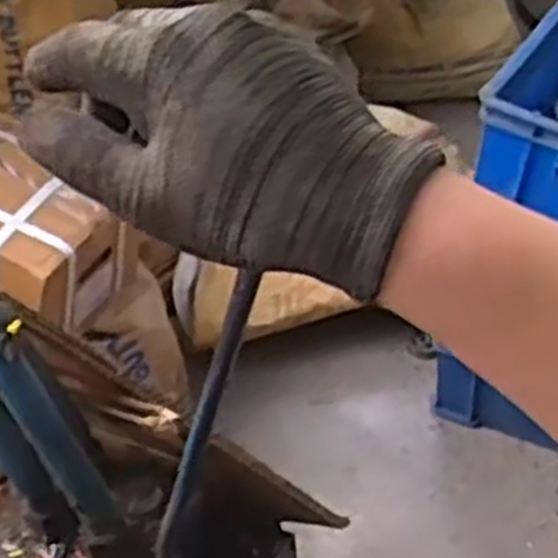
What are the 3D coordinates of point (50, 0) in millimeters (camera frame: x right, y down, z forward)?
(-271, -327, 1277)

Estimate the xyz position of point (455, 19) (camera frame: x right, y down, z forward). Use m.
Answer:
(0.334, -0.478, 1.940)

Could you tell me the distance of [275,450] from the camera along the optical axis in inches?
53.15

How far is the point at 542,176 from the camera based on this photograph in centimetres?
107.8

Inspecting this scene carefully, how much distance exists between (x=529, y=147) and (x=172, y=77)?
76.3 cm

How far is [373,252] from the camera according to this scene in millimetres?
366

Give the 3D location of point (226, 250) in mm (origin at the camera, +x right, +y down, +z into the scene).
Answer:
(-19, -9, 371)

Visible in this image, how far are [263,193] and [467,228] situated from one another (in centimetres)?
7.6

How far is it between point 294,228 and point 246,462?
0.498 meters

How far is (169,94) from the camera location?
0.363 metres

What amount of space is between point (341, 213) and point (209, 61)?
7.0 cm

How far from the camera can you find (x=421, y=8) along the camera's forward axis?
1.968m

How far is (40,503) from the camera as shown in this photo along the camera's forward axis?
2.437ft

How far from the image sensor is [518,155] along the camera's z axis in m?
1.078

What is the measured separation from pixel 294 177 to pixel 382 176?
0.032 m

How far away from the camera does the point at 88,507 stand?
28.22 inches

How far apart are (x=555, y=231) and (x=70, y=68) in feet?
0.623

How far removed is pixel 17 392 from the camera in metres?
0.656
